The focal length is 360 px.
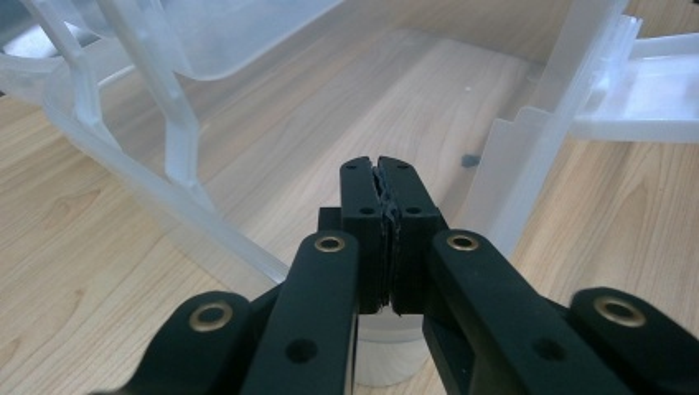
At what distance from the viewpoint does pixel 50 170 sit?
0.26 m

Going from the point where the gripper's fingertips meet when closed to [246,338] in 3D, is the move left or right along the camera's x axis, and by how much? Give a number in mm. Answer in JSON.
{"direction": "left", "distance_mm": 27}

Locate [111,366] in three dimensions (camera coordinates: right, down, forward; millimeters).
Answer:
(-117, 83, 174)

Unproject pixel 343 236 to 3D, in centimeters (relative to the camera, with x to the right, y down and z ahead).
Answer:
(-0.1, 0.9, 8.1)

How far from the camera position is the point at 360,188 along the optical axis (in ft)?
0.33

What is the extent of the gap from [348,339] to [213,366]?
2.0 cm

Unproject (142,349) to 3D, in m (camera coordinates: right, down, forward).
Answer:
(-0.104, 0.077, 0.179)

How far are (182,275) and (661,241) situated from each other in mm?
279

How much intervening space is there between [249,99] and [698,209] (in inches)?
12.74

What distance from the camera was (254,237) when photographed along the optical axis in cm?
21.9

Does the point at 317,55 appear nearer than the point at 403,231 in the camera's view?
No

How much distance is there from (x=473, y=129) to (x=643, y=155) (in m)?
0.12

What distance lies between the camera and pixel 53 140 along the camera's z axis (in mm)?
281

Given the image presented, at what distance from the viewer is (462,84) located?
12.08 inches

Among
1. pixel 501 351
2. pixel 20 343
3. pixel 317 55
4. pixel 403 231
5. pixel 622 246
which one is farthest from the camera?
pixel 317 55

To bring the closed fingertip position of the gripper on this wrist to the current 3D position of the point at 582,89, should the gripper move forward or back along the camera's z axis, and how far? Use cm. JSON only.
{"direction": "forward", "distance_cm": 2.3}

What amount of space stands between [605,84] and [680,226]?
0.14 metres

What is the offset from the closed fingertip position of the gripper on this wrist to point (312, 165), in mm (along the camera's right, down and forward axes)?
(-36, -25, 142)

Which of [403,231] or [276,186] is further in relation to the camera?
[276,186]

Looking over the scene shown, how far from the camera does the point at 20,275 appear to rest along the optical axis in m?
0.21

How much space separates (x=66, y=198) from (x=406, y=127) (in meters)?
0.25

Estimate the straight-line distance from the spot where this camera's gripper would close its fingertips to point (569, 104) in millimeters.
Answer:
88

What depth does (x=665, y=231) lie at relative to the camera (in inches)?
8.32

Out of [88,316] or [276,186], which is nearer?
[88,316]

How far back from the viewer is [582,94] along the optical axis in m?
0.13

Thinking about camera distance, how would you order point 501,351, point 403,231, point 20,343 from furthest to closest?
1. point 20,343
2. point 403,231
3. point 501,351

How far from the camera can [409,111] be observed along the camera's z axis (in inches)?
11.31
